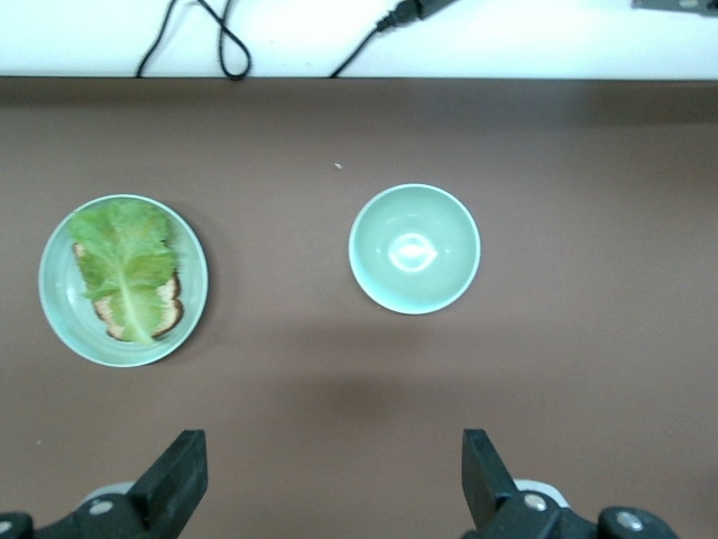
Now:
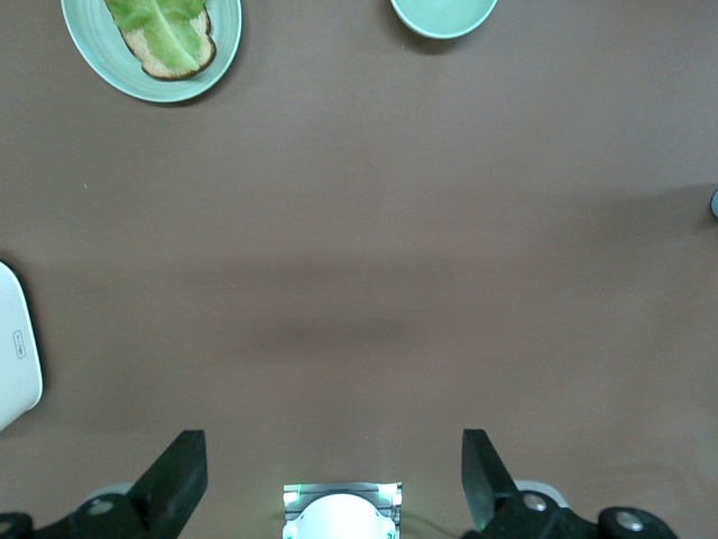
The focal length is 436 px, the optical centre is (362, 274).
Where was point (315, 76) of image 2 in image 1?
[285, 337]
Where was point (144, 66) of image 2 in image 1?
[110, 331]
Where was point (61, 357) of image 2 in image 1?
out of view
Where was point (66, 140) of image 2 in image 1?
[29, 397]
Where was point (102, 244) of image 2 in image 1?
[48, 507]
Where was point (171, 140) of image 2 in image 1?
[132, 399]
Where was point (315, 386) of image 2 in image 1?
out of view
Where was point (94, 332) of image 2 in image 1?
out of view
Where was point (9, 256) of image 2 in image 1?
out of view
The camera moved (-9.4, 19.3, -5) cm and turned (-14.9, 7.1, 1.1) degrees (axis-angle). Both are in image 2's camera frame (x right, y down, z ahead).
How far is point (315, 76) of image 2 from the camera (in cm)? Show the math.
Same point in image 1: (285, 337)
Lens distortion: small
Without the rotation = (285, 337) rotated by (14.9, -7.1, -1.1) degrees = (228, 225)
Shift in y = 225 − 76 = 149 px
Pixels from centre = 225 − 274 = -49 px
Depth = (focal length × move down − pixels from centre × move ahead) / shift = (436 × 19.3 − (-49) × (-5)) / 149 = (8414.8 − 245) / 149 = 8169.8 / 149 = 54.8 cm
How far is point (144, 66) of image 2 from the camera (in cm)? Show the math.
Same point in image 1: (110, 331)
Lens distortion: small
Without the rotation = (110, 331) rotated by (14.9, -7.1, -1.1) degrees = (32, 223)
Shift in y = 223 − 66 = 157 px
Pixels from centre = 223 − 274 = -51 px
Depth = (focal length × move down − pixels from centre × move ahead) / shift = (436 × 19.3 − (-51) × (-5)) / 157 = (8414.8 − 255) / 157 = 8159.8 / 157 = 52.0 cm
